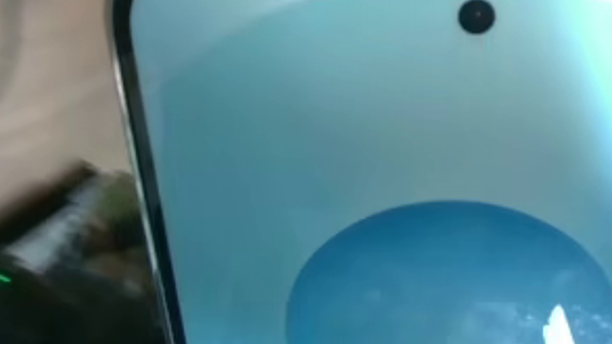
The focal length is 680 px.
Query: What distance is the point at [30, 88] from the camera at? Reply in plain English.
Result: It's 48.1 cm away.
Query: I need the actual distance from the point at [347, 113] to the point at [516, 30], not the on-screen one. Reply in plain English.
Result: Somewhere around 2.0 cm.
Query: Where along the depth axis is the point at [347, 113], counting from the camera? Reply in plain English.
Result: The camera is 7.2 cm from the point at [347, 113].
